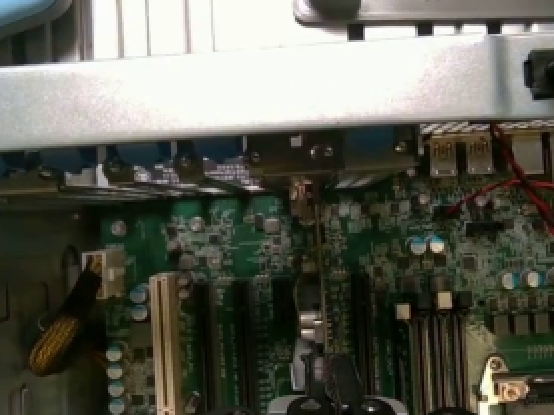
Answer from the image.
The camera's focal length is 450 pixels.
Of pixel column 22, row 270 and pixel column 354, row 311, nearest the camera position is pixel column 22, row 270.
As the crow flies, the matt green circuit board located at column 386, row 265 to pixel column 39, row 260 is 6.6 inches.
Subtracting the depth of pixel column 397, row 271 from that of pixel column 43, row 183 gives -4.0 inches.
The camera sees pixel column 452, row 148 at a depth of 8.5 inches.
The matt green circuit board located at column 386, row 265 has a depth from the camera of 9.2 inches.
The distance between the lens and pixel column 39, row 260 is 7.9 inches.
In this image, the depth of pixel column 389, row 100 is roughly 3.3 inches.
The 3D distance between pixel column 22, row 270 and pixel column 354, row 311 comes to 6.1 inches.
